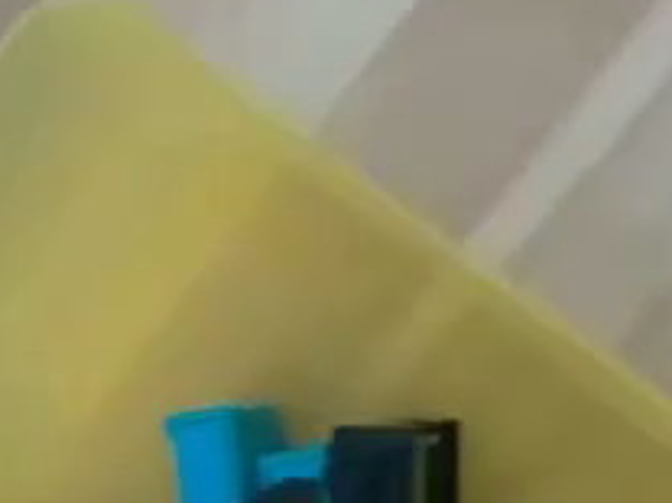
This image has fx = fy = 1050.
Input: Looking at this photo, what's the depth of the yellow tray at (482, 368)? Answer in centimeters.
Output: 24.9 cm
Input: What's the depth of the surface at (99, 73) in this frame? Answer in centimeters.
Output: 24.1 cm
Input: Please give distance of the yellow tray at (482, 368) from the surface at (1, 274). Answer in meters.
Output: 0.120 m
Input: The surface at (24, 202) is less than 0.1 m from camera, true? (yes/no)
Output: no
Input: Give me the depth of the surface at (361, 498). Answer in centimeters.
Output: 19.0 cm
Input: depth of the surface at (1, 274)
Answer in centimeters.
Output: 26.7 cm
